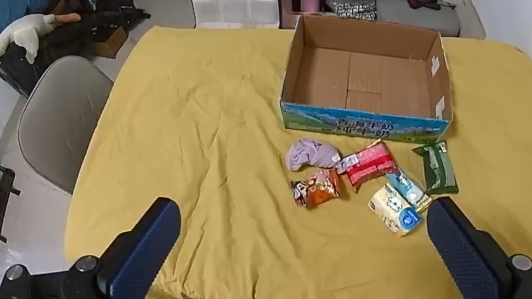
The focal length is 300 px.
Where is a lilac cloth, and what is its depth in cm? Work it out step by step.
Pixel: (305, 152)
Endpoints: (285, 155), (337, 150)
Size in the image = sqrt((337 - 285)^2 + (155 - 150)^2) = 52 px
Actual size ≈ 10.0 cm
Depth = focal length * actual size / size in the image = 300 * 10.0 / 52 = 57.7 cm
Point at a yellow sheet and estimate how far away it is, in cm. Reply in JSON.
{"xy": [191, 128], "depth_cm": 63.3}
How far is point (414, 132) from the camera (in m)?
0.567
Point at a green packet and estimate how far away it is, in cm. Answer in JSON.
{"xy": [440, 176], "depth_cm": 53.1}
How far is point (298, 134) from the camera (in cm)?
62.4
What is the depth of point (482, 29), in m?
1.040
